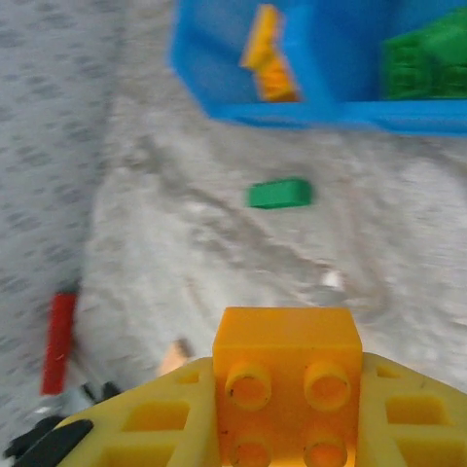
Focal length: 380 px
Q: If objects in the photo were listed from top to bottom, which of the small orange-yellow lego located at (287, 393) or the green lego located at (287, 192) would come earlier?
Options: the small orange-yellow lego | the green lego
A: the green lego
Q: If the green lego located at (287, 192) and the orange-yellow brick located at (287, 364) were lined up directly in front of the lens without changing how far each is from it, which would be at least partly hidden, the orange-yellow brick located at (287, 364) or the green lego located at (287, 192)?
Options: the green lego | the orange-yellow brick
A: the green lego
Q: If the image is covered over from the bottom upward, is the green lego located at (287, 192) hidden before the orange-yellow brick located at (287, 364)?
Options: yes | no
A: no
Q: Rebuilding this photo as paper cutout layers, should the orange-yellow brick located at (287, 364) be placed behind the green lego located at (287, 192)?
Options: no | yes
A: no
